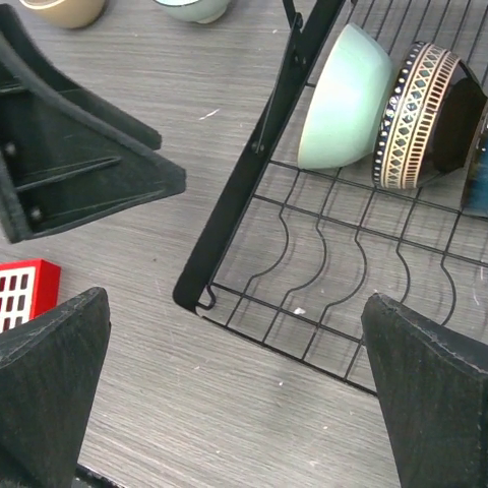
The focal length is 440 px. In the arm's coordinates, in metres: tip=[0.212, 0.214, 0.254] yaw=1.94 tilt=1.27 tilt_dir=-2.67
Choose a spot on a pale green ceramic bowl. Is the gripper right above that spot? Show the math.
Pale green ceramic bowl: at (355, 81)
Spot straight below the gripper: (325, 373)
Error right in the picture ≈ 0.050 m
Error up in the picture ≈ 0.187 m
Picture right, in the arm's axes = (cos(yaw), sin(yaw)) = (cos(1.94), sin(1.94)) = (-0.361, 0.933)
Picture up, in the arm's axes = (-sin(yaw), cos(yaw)) = (-0.933, -0.361)
Move = error right × picture right + error up × picture up = 0.050 × (-0.361, 0.933) + 0.187 × (-0.933, -0.361) = (-0.193, -0.021) m
Goal = tip + move = (0.212, 0.214) + (-0.193, -0.021) = (0.019, 0.193) m
Distance to move = √((-0.193)² + (-0.021)²) = 0.194 m
Lined up (within 0.02 m)? 0.194 ≥ 0.02, so no
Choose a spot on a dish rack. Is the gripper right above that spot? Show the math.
Dish rack: at (313, 241)
Spot straight below the gripper: (325, 373)
Error right in the picture ≈ -0.002 m
Error up in the picture ≈ 0.116 m
Picture right, in the arm's axes = (cos(yaw), sin(yaw)) = (cos(1.94), sin(1.94)) = (-0.361, 0.933)
Picture up, in the arm's axes = (-sin(yaw), cos(yaw)) = (-0.933, -0.361)
Move = error right × picture right + error up × picture up = -0.002 × (-0.361, 0.933) + 0.116 × (-0.933, -0.361) = (-0.108, -0.044) m
Goal = tip + move = (0.212, 0.214) + (-0.108, -0.044) = (0.104, 0.170) m
Distance to move = √((-0.108)² + (-0.044)²) = 0.117 m
Lined up (within 0.02 m)? 0.117 ≥ 0.02, so no
